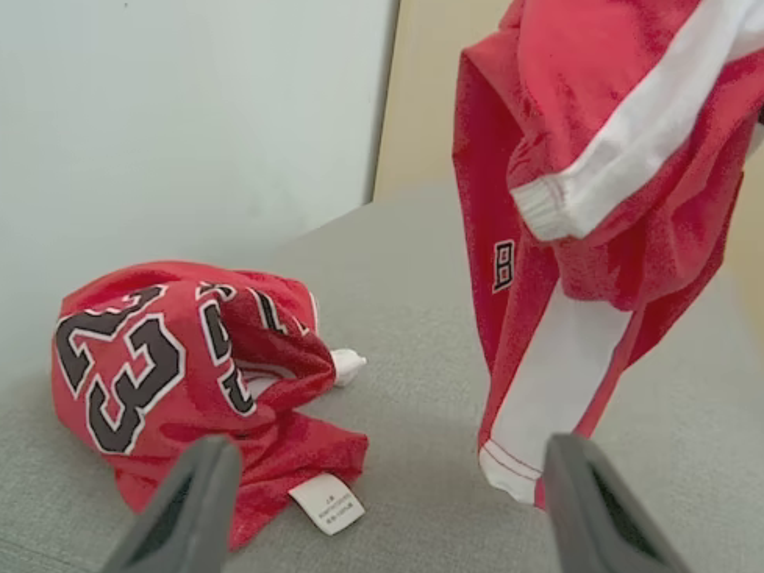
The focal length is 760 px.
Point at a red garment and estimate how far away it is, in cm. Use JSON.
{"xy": [630, 66], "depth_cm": 23.5}
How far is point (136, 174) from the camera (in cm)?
88.3
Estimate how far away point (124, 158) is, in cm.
85.3
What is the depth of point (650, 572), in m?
0.077
